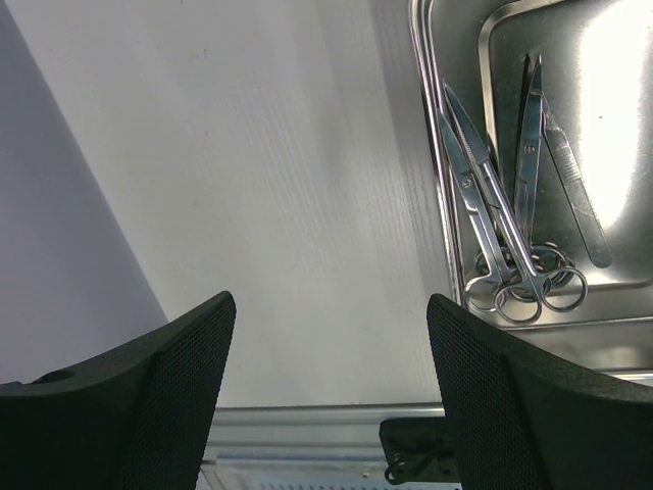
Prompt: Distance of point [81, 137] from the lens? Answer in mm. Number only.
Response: 284

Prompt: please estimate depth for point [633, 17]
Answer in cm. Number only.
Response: 18.8

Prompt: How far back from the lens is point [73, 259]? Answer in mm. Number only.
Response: 338

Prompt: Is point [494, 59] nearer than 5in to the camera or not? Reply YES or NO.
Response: NO

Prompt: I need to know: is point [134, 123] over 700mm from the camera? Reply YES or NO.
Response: NO

